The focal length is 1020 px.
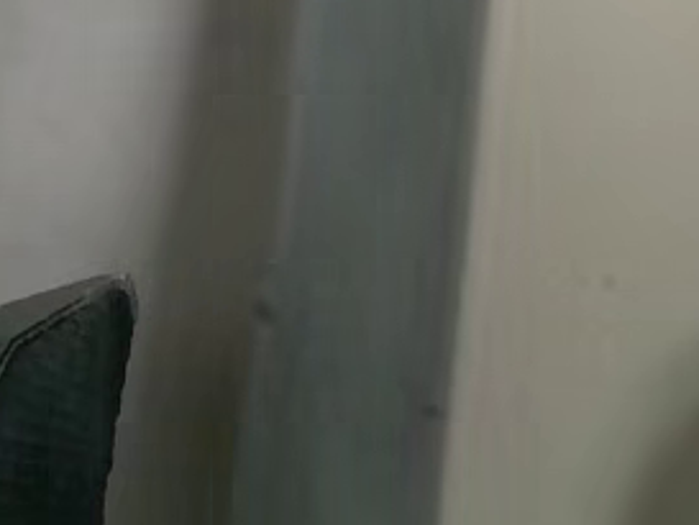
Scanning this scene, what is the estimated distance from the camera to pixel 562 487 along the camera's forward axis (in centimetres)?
10.1

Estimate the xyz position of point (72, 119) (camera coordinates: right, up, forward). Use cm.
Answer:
(-3.2, 1.7, 11.9)

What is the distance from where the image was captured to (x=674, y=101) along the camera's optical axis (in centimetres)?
10.9

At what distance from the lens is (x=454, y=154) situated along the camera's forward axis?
0.105 m

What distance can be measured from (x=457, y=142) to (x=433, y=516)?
38 millimetres

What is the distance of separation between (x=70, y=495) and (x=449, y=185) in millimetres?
47

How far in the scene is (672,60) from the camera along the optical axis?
0.110 m

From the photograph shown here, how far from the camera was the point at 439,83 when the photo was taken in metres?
0.106

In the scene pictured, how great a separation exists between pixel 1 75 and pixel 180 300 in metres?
0.039

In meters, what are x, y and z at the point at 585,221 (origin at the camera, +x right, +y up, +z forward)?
(0.025, 0.004, 0.107)

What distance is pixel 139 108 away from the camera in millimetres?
117

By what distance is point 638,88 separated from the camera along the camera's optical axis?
110 millimetres

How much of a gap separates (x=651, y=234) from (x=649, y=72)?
1.8cm

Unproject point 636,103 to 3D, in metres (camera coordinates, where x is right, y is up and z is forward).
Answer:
(0.032, 0.017, 0.109)

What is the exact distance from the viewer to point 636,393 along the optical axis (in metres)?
0.102

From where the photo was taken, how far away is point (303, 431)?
0.311 feet
